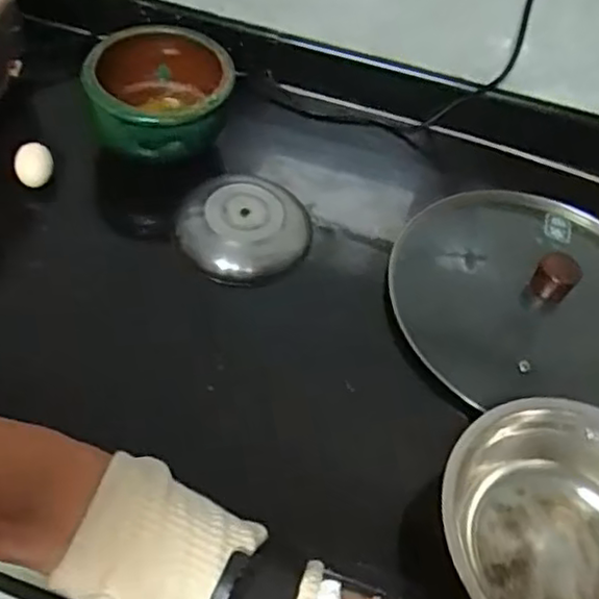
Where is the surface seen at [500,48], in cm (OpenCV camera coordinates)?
(23.2, -29.1, 80.3)

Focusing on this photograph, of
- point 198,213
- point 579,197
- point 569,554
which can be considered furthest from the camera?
point 579,197

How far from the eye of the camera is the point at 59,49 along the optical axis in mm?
900

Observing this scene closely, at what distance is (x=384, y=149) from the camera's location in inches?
35.87

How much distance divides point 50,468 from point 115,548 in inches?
1.93

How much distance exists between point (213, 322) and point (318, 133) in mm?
349

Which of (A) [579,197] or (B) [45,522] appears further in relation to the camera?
(A) [579,197]

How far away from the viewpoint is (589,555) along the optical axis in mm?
604

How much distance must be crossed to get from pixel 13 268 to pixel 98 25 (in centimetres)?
38.8

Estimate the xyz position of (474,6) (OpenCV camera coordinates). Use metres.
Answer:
(0.197, -0.330, 0.777)

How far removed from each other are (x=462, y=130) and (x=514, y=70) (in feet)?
0.32

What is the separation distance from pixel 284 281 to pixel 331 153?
279mm

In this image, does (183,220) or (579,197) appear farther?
(579,197)

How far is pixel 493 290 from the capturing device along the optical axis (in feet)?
2.55

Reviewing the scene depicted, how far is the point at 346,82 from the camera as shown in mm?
882

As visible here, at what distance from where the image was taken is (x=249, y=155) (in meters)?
0.94

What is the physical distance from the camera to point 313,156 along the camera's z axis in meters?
0.93

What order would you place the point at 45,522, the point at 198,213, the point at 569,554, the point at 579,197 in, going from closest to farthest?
the point at 45,522 → the point at 569,554 → the point at 198,213 → the point at 579,197

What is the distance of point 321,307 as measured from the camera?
0.70m

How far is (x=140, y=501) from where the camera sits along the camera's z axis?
334mm

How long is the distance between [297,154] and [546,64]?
12.72 inches

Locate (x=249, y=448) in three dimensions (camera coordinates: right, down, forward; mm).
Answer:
(-47, 137, 650)

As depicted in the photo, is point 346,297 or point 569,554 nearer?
point 569,554
